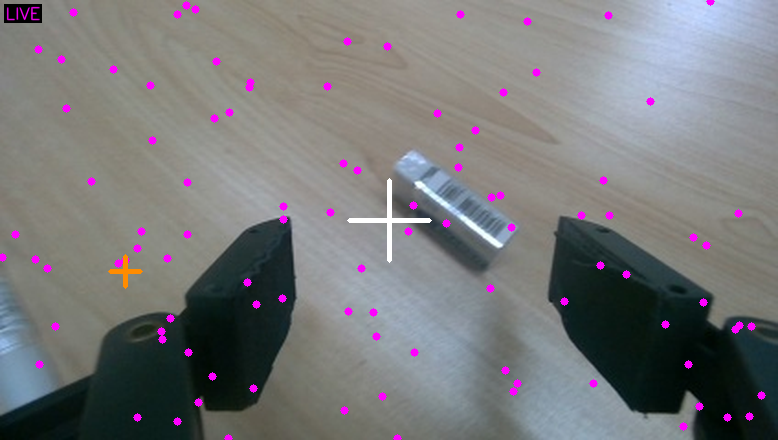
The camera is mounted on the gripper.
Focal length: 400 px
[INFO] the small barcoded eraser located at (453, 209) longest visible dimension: 4.2 cm.
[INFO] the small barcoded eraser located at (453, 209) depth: 12.7 cm.
